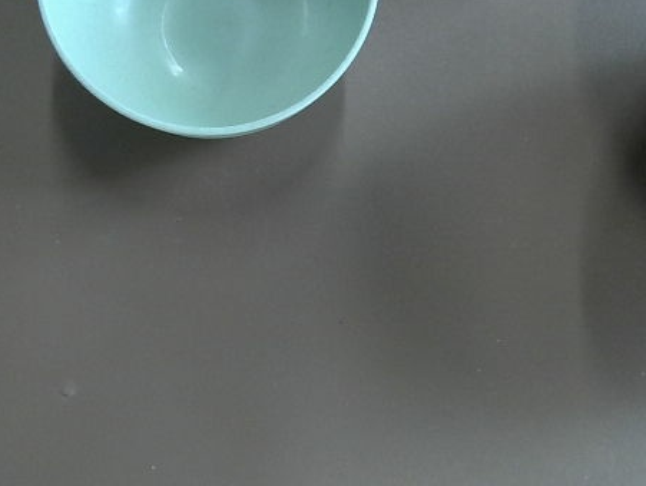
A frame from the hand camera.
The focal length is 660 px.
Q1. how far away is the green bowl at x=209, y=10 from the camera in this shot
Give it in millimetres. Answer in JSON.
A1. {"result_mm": 304}

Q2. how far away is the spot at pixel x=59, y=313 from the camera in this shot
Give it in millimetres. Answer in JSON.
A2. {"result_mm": 293}

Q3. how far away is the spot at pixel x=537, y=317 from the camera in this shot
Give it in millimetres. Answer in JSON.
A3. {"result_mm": 309}

